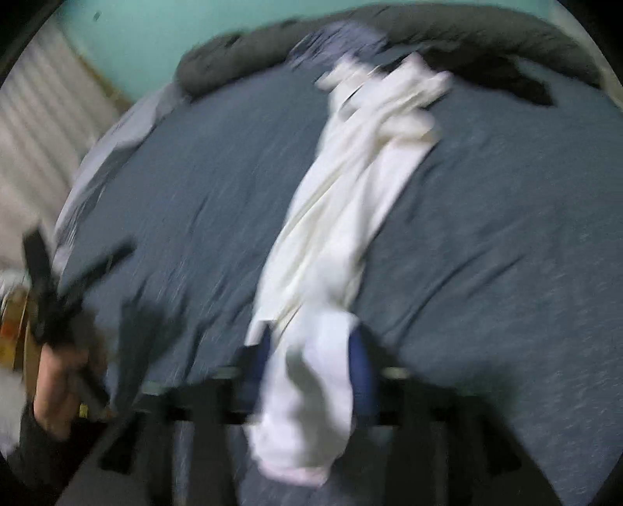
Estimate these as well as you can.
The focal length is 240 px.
Query: How far is pixel (x=206, y=111) away from the white garment located at (x=351, y=187) in centimetres?
Result: Straight line: 71.8 cm.
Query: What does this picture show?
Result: A gripper holds one end of a long white cloth stretched across a bed with a dark blue-grey cover, while a hand holding a black device is visible at the left.
Query: Range to pixel (x=206, y=111) in centimetres?
Result: Maybe 63.5 cm.
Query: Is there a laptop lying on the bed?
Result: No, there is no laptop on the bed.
Query: What is the distance between the camera and pixel (x=380, y=174) in centimetres?
Result: Roughly 23.8 cm from the viewpoint.
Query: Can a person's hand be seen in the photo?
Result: Yes, a hand is visible on the left side.
Query: Please determine whether pixel (x=408, y=331) is closer to the camera than the white garment located at (x=351, y=187). Reply YES or NO.
Result: YES
